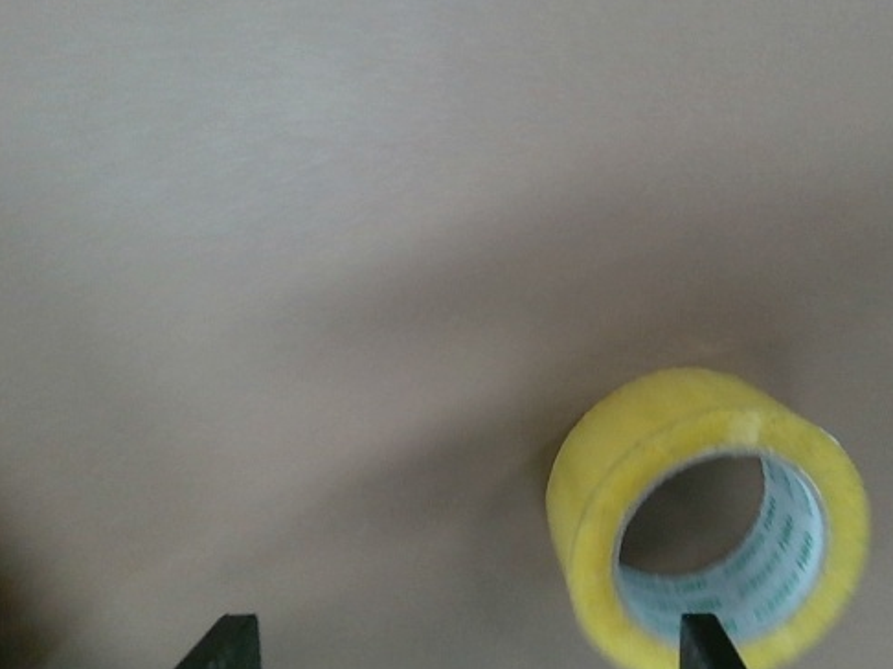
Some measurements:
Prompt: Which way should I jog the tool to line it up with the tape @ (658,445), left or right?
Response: right

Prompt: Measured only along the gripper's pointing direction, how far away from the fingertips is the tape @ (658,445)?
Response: 2.8 in

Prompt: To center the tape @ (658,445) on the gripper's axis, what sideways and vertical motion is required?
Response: right by 2.2 in / up by 1.1 in

